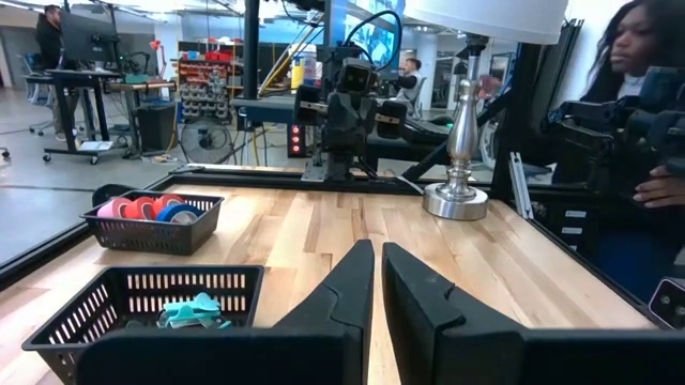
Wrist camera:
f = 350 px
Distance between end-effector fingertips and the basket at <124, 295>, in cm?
28.2

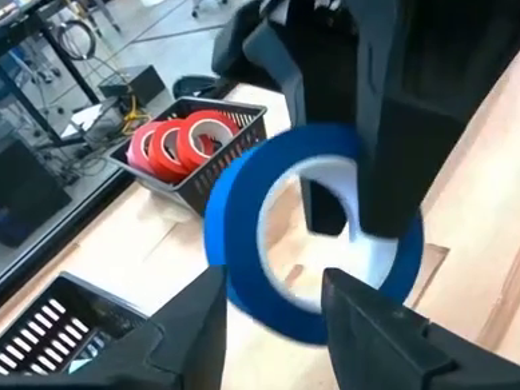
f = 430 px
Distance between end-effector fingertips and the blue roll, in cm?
3.7

